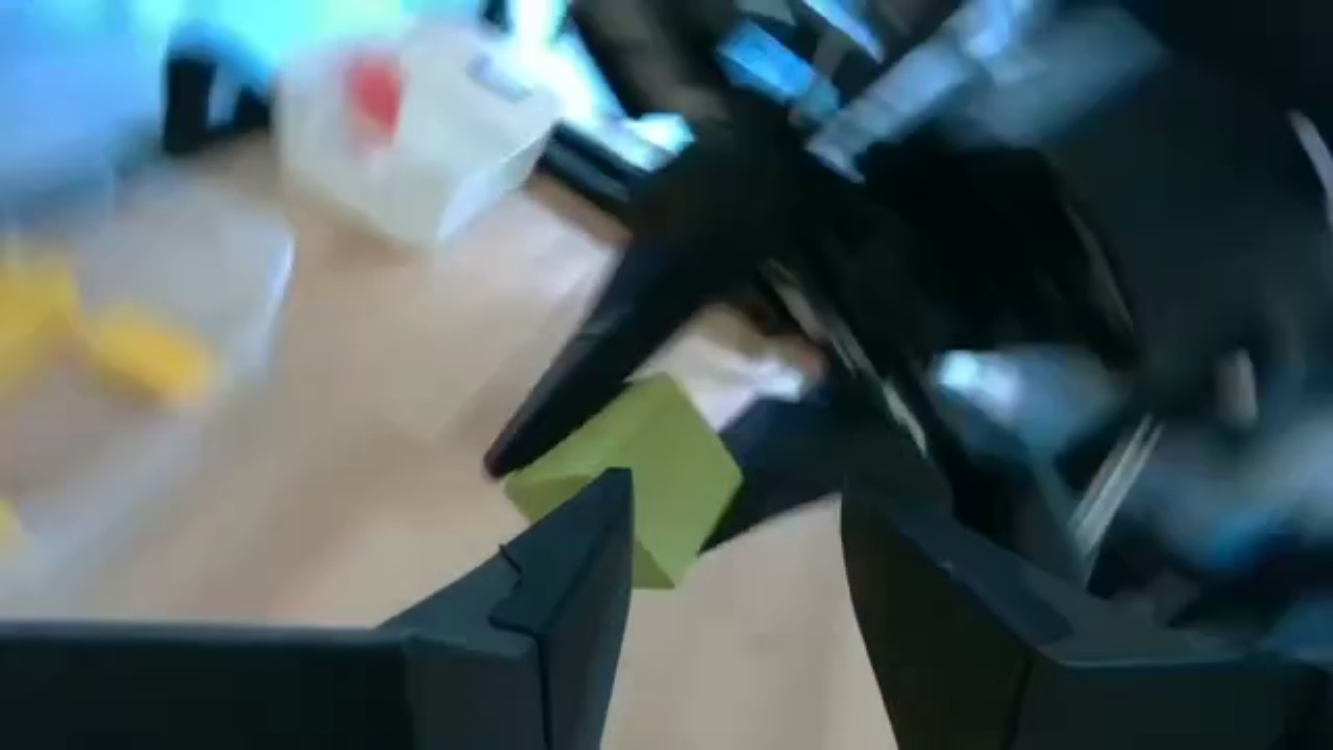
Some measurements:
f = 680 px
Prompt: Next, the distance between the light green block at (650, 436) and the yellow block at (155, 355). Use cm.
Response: About 31.9cm, straight-line.

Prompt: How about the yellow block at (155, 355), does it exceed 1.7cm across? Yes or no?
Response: Yes.

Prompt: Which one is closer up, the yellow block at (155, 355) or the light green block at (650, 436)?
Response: The light green block, by the look of it.

